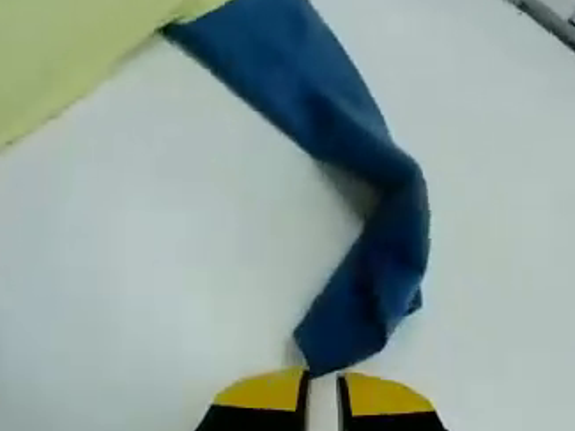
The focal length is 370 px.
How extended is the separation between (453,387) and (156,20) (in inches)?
11.10

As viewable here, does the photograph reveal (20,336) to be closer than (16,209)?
Yes

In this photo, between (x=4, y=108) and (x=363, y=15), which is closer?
(x=4, y=108)

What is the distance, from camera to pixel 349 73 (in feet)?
0.81

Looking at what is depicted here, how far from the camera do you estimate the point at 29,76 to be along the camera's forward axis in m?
0.18

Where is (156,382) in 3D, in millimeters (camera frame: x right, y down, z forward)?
(-48, 60, 120)

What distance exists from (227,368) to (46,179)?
0.395 feet

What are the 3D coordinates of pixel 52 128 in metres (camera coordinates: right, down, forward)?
(-0.128, -0.045, 0.170)

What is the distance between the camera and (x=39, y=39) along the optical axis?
0.20 metres

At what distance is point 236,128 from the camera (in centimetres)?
20.0

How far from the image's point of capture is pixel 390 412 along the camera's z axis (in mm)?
82

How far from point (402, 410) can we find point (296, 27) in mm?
271

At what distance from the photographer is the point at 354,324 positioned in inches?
5.41

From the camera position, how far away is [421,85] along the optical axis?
0.28m

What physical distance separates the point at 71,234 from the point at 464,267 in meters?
0.19

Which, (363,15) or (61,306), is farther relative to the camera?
(363,15)

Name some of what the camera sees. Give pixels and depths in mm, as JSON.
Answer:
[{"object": "blue sleeve", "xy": [331, 140], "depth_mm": 200}]

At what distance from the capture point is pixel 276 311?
5.78 inches
